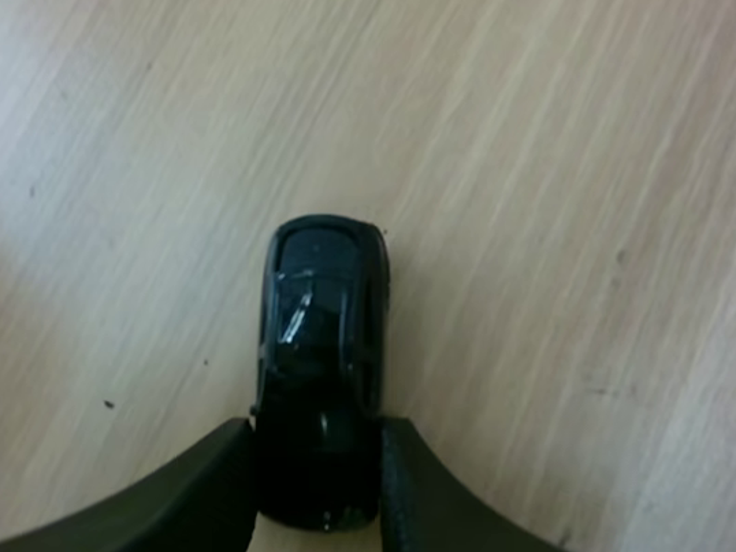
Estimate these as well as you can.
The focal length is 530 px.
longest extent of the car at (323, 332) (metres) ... 0.066
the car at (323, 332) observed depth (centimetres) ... 11.0
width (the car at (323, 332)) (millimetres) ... 26
